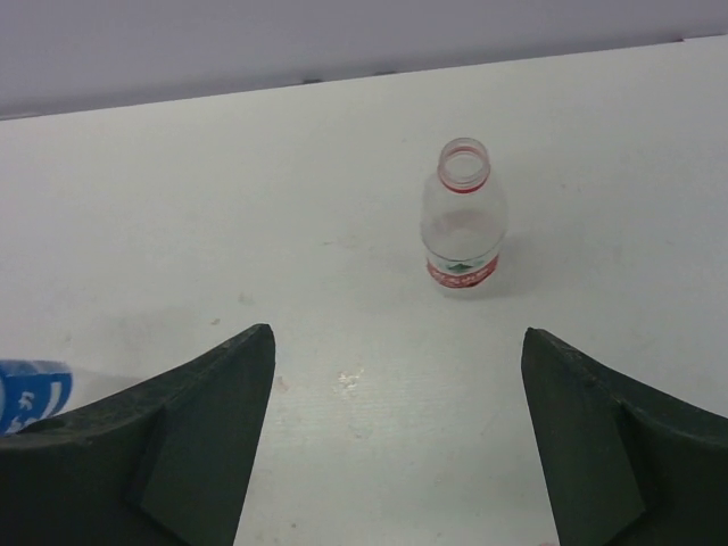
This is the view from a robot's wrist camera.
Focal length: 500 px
How far away does the spot at column 439, row 267 sit from the point where this was shot? Answer in a sentence.
Answer:
That's 15.8 in.
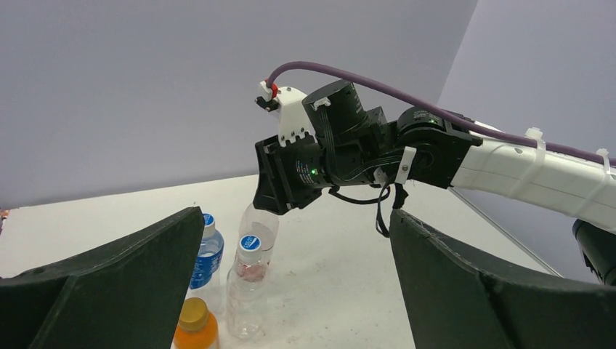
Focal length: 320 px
How far away does the spot at column 420, row 84 sit from the point where this was shot? Answer in a sentence.
Answer:
That's 37.8 in.
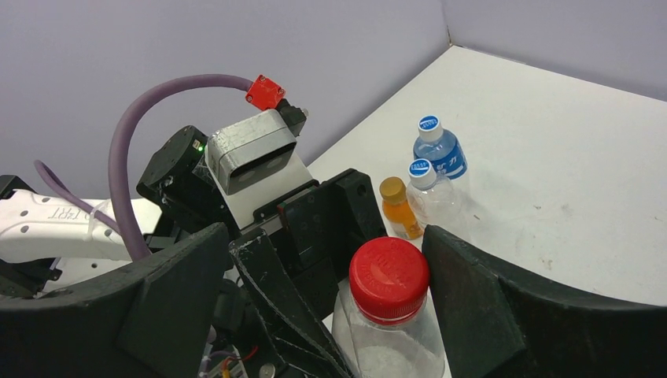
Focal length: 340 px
How far away does the spot at column 227, row 120 sit from the point where this was shot? Answer in a sentence.
Answer:
That's 27.8 in.
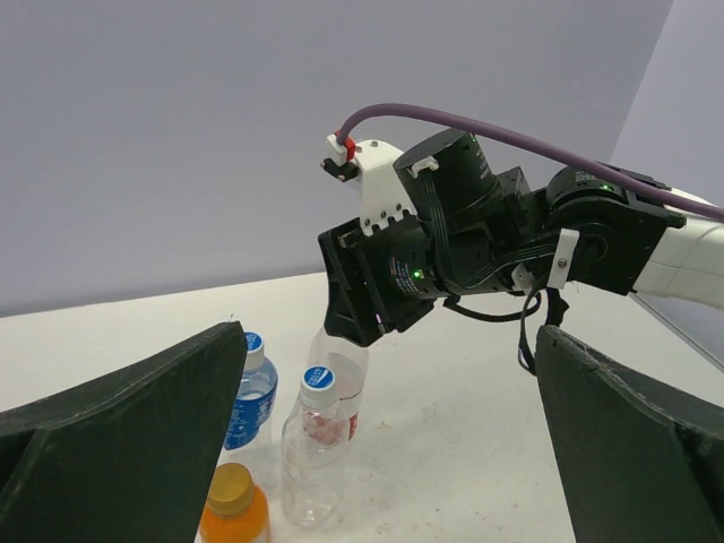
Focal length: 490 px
How far away does the spot at column 346, row 78 sit from the point where this was shot? Answer in a sentence.
Answer:
That's 27.9 in.
